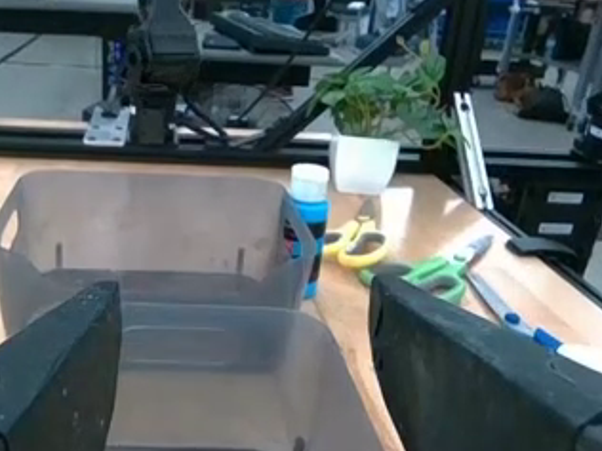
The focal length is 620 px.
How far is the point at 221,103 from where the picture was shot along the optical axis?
1.221 metres

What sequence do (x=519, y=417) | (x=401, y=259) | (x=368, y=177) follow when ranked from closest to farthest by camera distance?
(x=519, y=417) → (x=401, y=259) → (x=368, y=177)

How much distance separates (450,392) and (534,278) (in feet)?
1.696

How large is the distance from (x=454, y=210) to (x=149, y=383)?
474 mm

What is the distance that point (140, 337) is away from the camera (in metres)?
0.301

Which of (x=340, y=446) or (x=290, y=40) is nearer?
(x=340, y=446)

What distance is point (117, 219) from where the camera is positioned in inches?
19.05

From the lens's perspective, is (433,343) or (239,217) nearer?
(433,343)

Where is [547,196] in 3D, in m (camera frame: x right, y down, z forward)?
(0.305, -0.038, 0.848)

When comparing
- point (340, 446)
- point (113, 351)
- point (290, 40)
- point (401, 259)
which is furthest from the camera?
point (290, 40)

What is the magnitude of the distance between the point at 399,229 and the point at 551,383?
1.874ft

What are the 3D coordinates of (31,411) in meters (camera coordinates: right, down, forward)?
(-0.028, 0.019, 0.061)

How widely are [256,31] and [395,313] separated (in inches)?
48.15

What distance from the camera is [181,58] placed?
68.7cm

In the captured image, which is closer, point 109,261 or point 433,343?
point 433,343

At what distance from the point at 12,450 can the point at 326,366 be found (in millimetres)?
244

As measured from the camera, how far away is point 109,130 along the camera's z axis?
755 mm

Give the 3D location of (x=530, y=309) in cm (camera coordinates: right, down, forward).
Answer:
(17.3, 6.4, 51.9)

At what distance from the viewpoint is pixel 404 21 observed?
28.89 inches

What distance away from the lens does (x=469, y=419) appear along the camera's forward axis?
8.1 cm

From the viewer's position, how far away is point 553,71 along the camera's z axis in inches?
173.75

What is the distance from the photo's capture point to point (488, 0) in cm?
74.5

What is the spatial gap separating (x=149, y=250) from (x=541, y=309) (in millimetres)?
310
